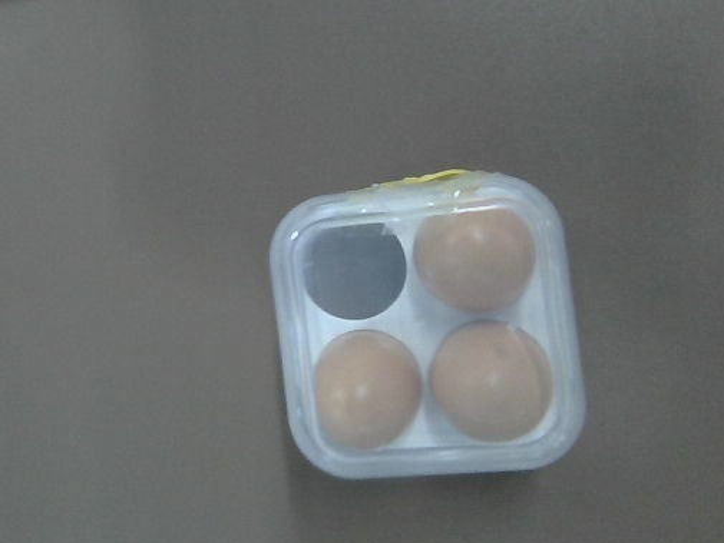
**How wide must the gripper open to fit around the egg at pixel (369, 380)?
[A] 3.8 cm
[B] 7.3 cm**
A

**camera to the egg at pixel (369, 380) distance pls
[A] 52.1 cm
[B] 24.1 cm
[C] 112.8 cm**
B

